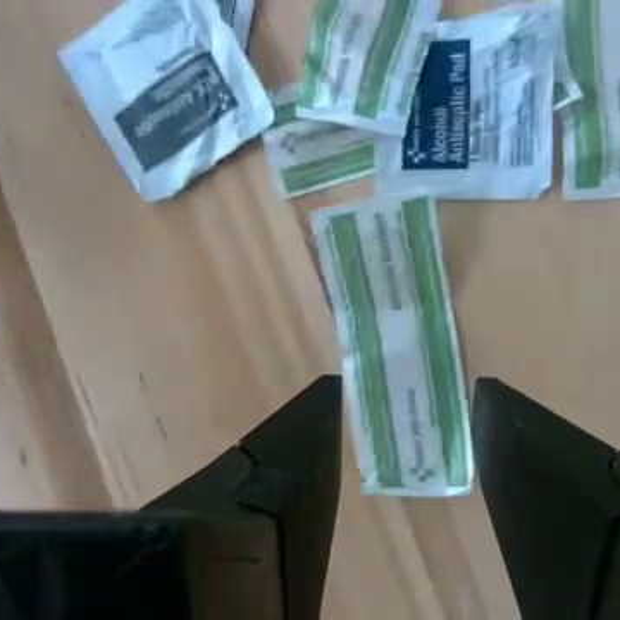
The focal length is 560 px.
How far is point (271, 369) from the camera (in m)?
0.170
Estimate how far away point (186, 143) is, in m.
0.171
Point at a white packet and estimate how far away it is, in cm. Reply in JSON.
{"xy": [159, 69], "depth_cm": 17.1}
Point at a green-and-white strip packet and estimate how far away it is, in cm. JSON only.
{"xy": [378, 235], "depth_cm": 16.5}
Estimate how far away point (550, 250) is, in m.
0.159
